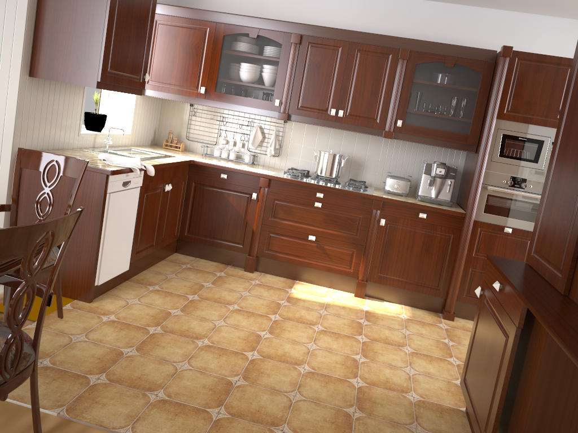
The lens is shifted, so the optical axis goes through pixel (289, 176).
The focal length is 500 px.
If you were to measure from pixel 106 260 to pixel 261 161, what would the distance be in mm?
1876

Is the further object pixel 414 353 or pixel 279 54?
pixel 279 54

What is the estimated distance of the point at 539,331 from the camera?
176 cm

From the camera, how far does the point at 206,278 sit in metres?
3.71

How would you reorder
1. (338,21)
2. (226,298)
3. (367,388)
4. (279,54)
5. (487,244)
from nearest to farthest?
(367,388) → (226,298) → (487,244) → (279,54) → (338,21)

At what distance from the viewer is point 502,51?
3.50 metres

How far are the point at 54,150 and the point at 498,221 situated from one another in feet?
10.3

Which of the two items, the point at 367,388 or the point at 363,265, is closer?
the point at 367,388

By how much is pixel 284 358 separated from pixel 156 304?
0.92m

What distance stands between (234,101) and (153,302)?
5.76ft

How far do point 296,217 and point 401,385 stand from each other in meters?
1.63

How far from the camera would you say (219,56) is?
13.4 feet

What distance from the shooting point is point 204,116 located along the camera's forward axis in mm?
4639

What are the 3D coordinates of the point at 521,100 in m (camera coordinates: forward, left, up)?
(3.59, -1.67, 0.55)

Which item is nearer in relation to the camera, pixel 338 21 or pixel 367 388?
pixel 367 388

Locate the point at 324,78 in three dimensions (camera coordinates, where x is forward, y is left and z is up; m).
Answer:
(3.95, -0.28, 0.78)

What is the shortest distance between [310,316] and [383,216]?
3.25ft

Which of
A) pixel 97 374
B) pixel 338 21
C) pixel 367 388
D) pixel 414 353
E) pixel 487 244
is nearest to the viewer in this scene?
pixel 97 374

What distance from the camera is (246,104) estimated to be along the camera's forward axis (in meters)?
4.08

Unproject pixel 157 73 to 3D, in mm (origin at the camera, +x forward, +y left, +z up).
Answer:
(4203, 1110, 874)

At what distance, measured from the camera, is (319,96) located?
396cm

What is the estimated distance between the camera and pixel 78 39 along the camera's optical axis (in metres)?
2.85

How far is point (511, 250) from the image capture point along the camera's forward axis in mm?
3681
